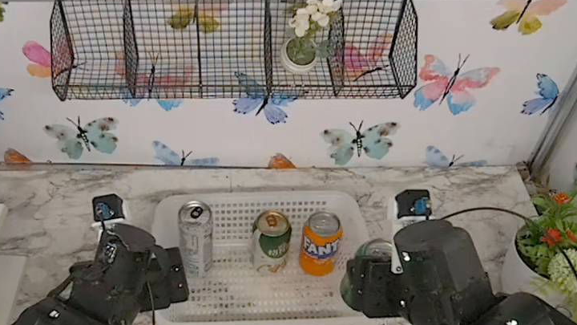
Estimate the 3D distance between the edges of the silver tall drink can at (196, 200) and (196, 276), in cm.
14.1
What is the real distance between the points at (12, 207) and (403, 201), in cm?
78.5
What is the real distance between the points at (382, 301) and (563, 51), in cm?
67.2
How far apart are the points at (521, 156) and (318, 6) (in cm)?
60.8
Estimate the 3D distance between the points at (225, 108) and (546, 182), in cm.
69.1
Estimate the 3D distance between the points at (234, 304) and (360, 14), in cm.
51.7
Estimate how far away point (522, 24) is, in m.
1.032
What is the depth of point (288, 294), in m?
1.046
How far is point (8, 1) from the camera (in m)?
0.997
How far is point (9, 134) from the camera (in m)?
1.206
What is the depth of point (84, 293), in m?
0.608
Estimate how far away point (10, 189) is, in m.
1.204
